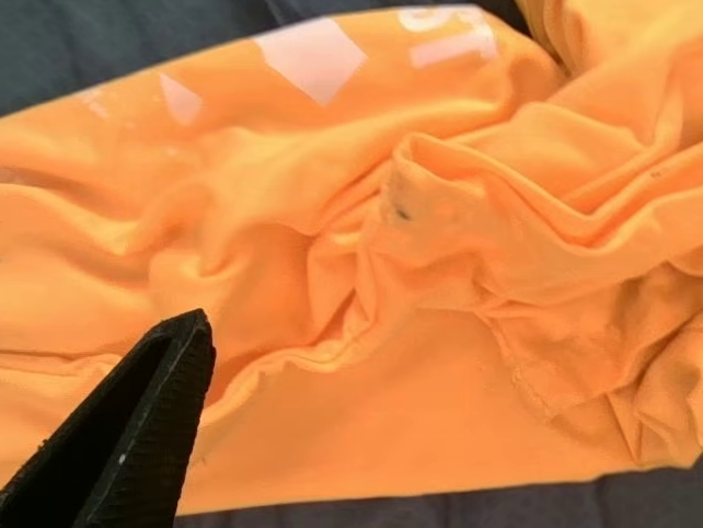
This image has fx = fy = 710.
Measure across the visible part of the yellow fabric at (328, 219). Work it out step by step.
Actual span ≈ 16.0 cm
Opposite edges: (311, 23), (352, 497)
Span in pixels = √((352 - 311)² + (497 - 23)²) = 476 px
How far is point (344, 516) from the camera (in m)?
0.267
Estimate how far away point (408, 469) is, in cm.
25.5
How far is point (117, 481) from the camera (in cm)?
8.1
